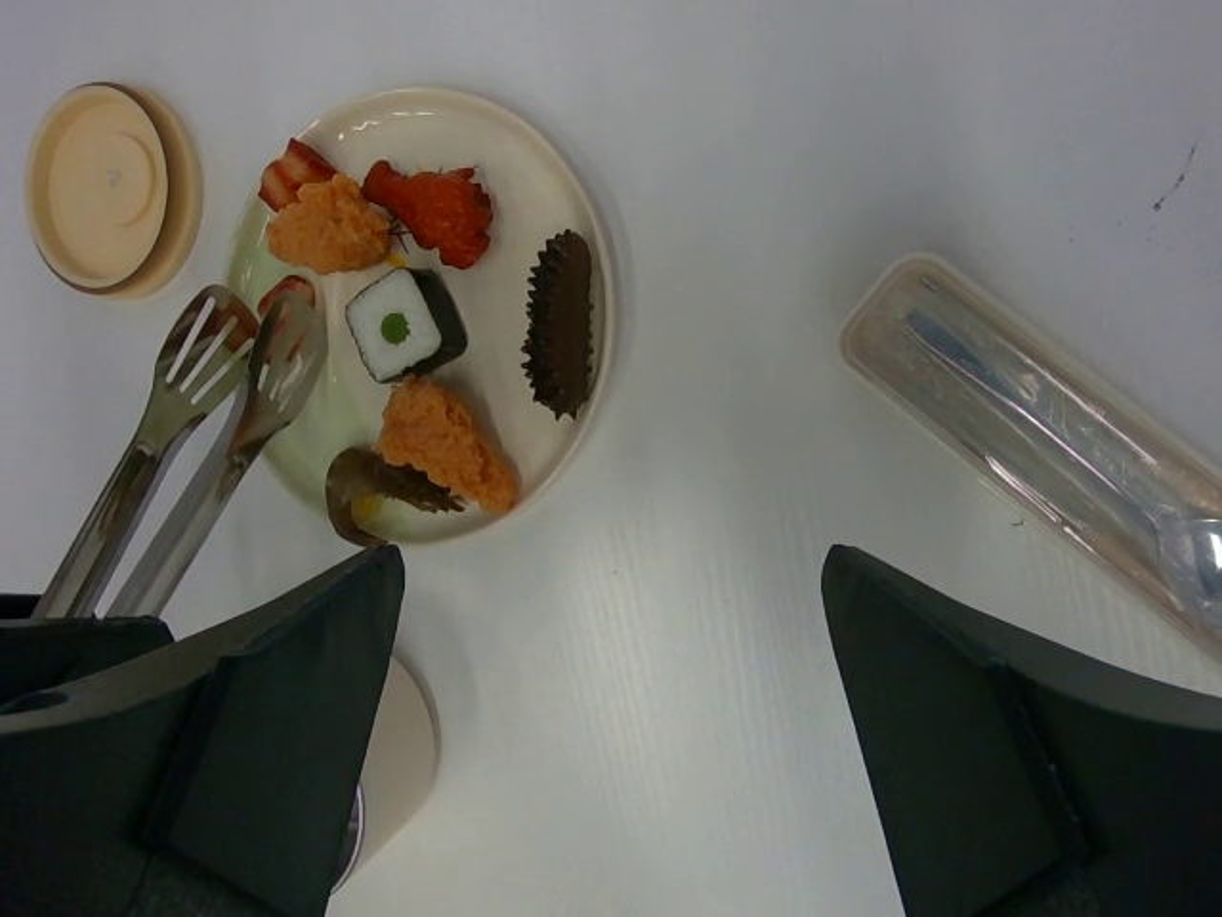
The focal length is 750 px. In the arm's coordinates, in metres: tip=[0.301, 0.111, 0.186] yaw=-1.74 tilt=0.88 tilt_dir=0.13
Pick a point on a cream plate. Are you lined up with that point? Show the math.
Cream plate: at (417, 128)
Spot straight below the gripper: (755, 494)
Offset right in the picture ≈ -0.151 m
Offset up in the picture ≈ 0.167 m
Picture right, in the arm's axes = (cos(yaw), sin(yaw)) = (cos(-1.74), sin(-1.74)) = (-0.168, -0.986)
Picture up, in the arm's axes = (-sin(yaw), cos(yaw)) = (0.986, -0.168)
Move = offset right × picture right + offset up × picture up = -0.151 × (-0.168, -0.986) + 0.167 × (0.986, -0.168) = (0.190, 0.121) m
Target = tip + move = (0.301, 0.111) + (0.190, 0.121) = (0.491, 0.232) m
Length of the move = √(0.190² + 0.121²) = 0.225 m
Lined up (within 0.02 m)? 0.225 ≥ 0.02, so no
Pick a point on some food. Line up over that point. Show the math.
Food: at (443, 209)
Spot straight below the gripper: (755, 494)
Offset right in the picture ≈ -0.122 m
Offset up in the picture ≈ 0.120 m
Picture right, in the arm's axes = (cos(yaw), sin(yaw)) = (cos(-1.74), sin(-1.74)) = (-0.168, -0.986)
Picture up, in the arm's axes = (-sin(yaw), cos(yaw)) = (0.986, -0.168)
Move = offset right × picture right + offset up × picture up = -0.122 × (-0.168, -0.986) + 0.120 × (0.986, -0.168) = (0.139, 0.100) m
Target = tip + move = (0.301, 0.111) + (0.139, 0.100) = (0.440, 0.211) m
Length of the move = √(0.139² + 0.100²) = 0.171 m
Lined up before the move (within 0.02 m)? 0.171 ≥ 0.02, so no
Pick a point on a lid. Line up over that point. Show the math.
Lid: at (96, 170)
Spot straight below the gripper: (755, 494)
Offset right in the picture ≈ -0.350 m
Offset up in the picture ≈ 0.172 m
Picture right, in the arm's axes = (cos(yaw), sin(yaw)) = (cos(-1.74), sin(-1.74)) = (-0.168, -0.986)
Picture up, in the arm's axes = (-sin(yaw), cos(yaw)) = (0.986, -0.168)
Move = offset right × picture right + offset up × picture up = -0.350 × (-0.168, -0.986) + 0.172 × (0.986, -0.168) = (0.228, 0.316) m
Target = tip + move = (0.301, 0.111) + (0.228, 0.316) = (0.529, 0.427) m
Length of the move = √(0.228² + 0.316²) = 0.390 m
Lined up before the move (within 0.02 m)? 0.390 ≥ 0.02, so no
